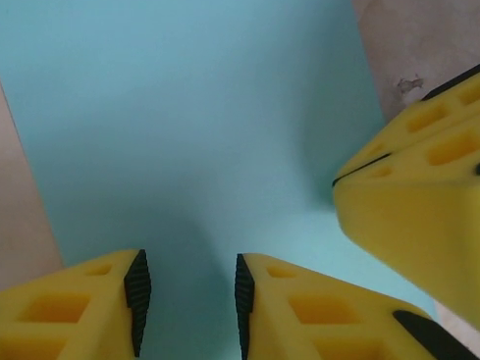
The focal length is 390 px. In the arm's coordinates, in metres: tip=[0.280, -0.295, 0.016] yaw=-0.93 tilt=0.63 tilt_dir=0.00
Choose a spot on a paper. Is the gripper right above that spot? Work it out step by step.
Paper: at (172, 35)
Where the gripper would land: (182, 264)
Offset right in the image ~ -0.004 m
Offset up in the image ~ 0.058 m
Image right, in the arm's axes = (cos(yaw), sin(yaw)) = (cos(-0.93), sin(-0.93)) = (0.598, -0.802)
Image up, in the arm's axes = (-sin(yaw), cos(yaw)) = (0.802, 0.598)
Move = offset right * image right + offset up * image up = -0.004 * (0.598, -0.802) + 0.058 * (0.802, 0.598) = (0.044, 0.038) m
Goal = tip + move = (0.280, -0.295) + (0.044, 0.038) = (0.324, -0.257) m
Length of the move = sqrt(0.044**2 + 0.038**2) = 0.058 m
Lined up (within 0.02 m)? 0.058 >= 0.02, so no
